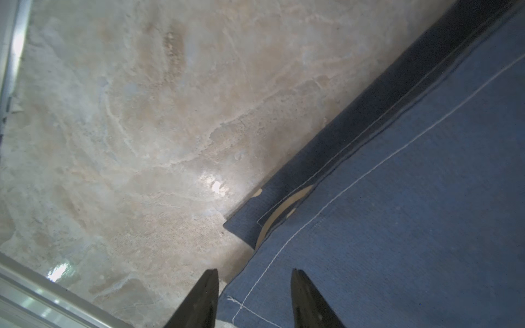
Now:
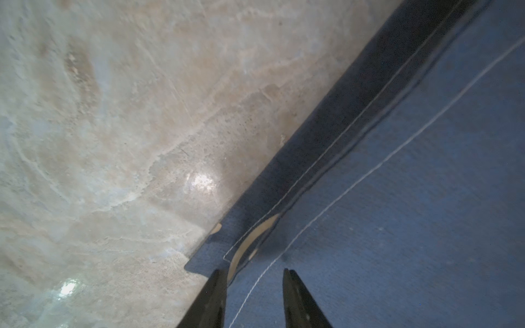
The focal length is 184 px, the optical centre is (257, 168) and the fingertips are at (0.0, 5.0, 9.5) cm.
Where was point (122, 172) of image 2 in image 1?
[187, 134]
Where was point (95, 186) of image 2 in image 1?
[161, 144]
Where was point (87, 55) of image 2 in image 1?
[182, 35]
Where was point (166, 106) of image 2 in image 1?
[236, 83]
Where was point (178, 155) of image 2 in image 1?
[237, 125]
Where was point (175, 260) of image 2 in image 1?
[214, 219]
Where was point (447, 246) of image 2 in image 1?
[453, 232]
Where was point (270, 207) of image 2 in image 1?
[307, 178]
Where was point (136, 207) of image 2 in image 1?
[191, 167]
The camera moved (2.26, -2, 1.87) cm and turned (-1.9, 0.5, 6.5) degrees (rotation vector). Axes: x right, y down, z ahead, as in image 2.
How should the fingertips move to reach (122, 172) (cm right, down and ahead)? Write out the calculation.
In image 1: (187, 134)
Lens distortion: small
Without the rotation = (187, 134) rotated by (1.9, -0.5, -6.5) degrees = (181, 136)
Parallax in x = 181 - 122 = 59 px
Pixels from centre = 181 - 257 = -76 px
Depth = (focal length × move right - pixels from centre × move ahead) / parallax = (184 × 2.26 - (-76) × 1.87) / 59 = (415.84 - (-142.12)) / 59 = 557.96 / 59 = 9.5 cm
Right of the camera = (x - centre x) × depth / focal length = (122 - 257) × 9.5 / 184 = -7.0 cm
Down from the camera = (y - centre y) × depth / focal length = (172 - 168) × 9.5 / 184 = 0.2 cm
Offset = (right, down, depth) - fingertips = (-7.0, 0.2, 9.5) - (0.0, 5.0, 9.5) = (-7.0, -4.8, 0.0) cm
If I closed now, would that point be between the fingertips? no
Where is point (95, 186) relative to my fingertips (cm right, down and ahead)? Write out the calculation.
In image 1: (161, 144)
Lens distortion: small
Without the rotation = (161, 144) rotated by (1.9, -0.5, -6.5) degrees = (156, 149)
Parallax in x = 156 - 95 = 61 px
Pixels from centre = 156 - 257 = -101 px
Depth = (focal length × move right - pixels from centre × move ahead) / parallax = (184 × 2.26 - (-101) × 1.87) / 61 = (415.84 - (-188.87)) / 61 = 604.71 / 61 = 9.9 cm
Right of the camera = (x - centre x) × depth / focal length = (95 - 257) × 9.9 / 184 = -8.7 cm
Down from the camera = (y - centre y) × depth / focal length = (186 - 168) × 9.9 / 184 = 1.0 cm
Offset = (right, down, depth) - fingertips = (-8.7, 1.0, 9.9) - (0.0, 5.0, 9.5) = (-8.7, -4.0, 0.4) cm
If I closed now, would that point be between the fingertips? no
